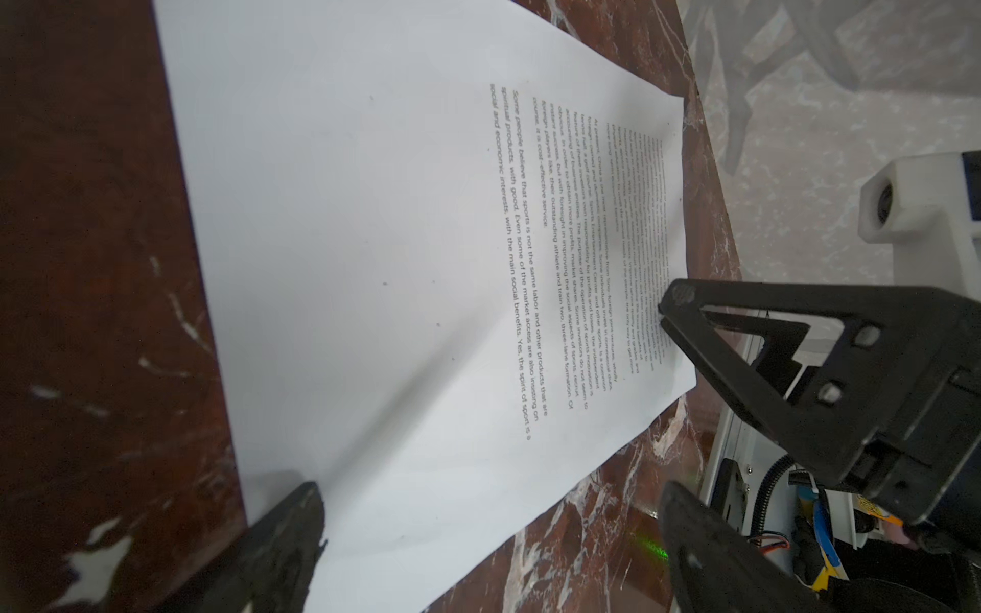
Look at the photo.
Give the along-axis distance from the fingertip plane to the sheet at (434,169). Approx. 0.070 meters.
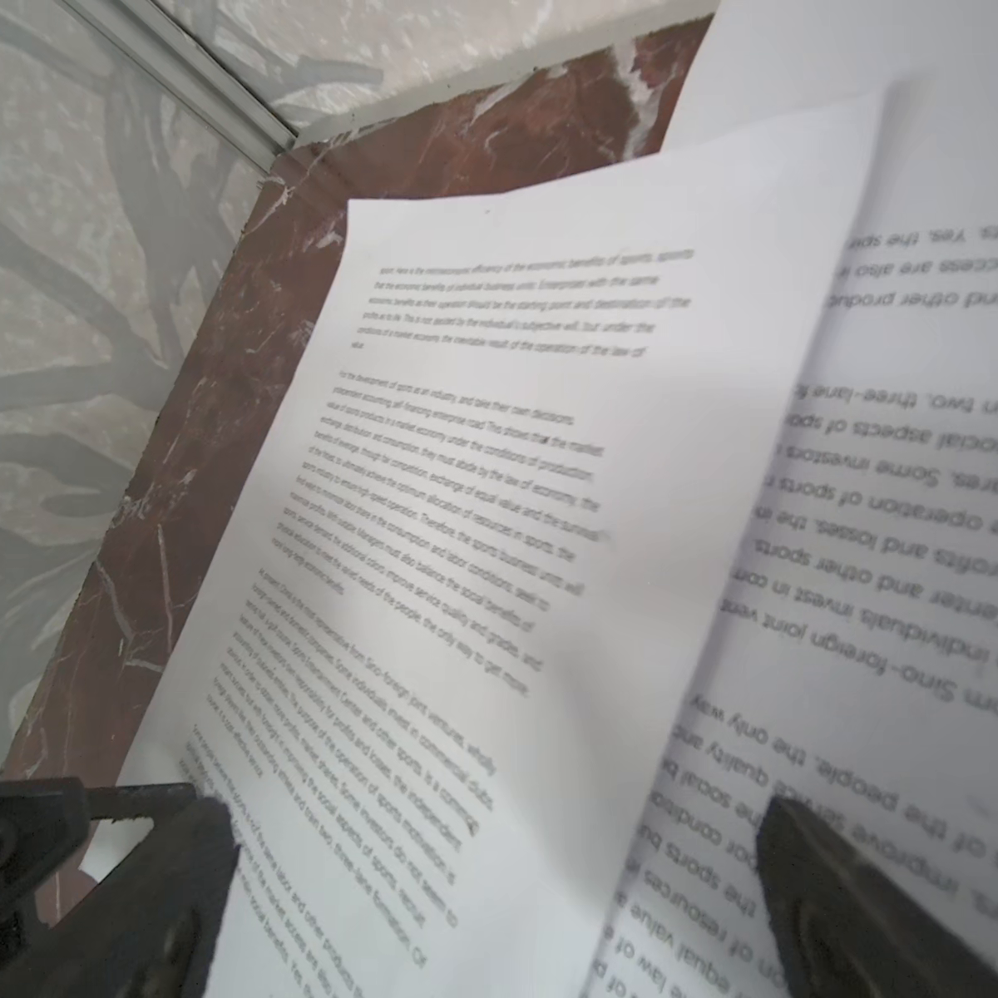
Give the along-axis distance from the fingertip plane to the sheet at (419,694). Approx. 0.057 meters.
